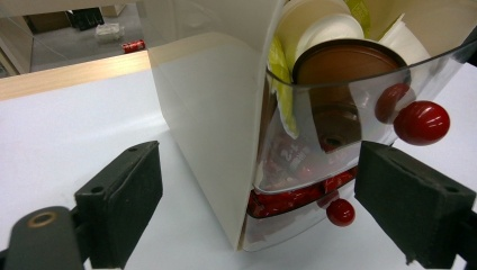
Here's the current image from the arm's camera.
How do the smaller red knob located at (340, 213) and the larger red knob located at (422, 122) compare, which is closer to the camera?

The larger red knob

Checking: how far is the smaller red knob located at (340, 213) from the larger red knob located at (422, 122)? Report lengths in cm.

8.1 centimetres

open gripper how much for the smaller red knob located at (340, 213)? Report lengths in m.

0.016 metres

